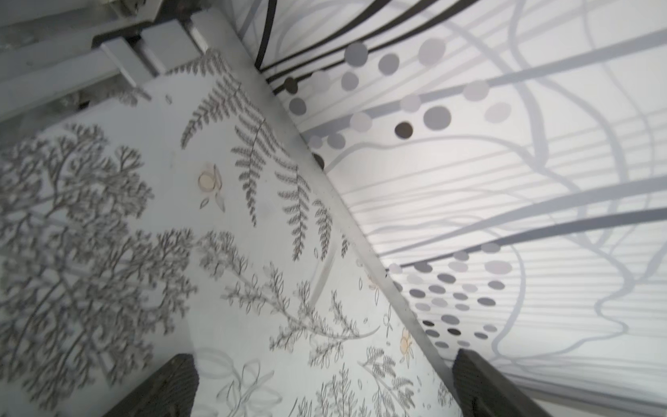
> What's the range from the camera to the spot at pixel <350, 39> in cm?
14.9 cm
> What's the range from the camera to the spot at pixel <199, 367> in cm?
9.9 cm
> What's the range from the camera to the spot at pixel <583, 23> in cm?
11.4 cm
> What's the range from the camera to the spot at pixel <537, 55> in cm?
12.6 cm
> What's the range from the camera to the spot at pixel <595, 149> in cm?
13.6 cm
> What's the range from the camera to the spot at pixel <503, 66> in cm?
13.3 cm
> Please tell me the depth of the spot at pixel <88, 163> as seen from the camera. In cm, please.
8.6 cm
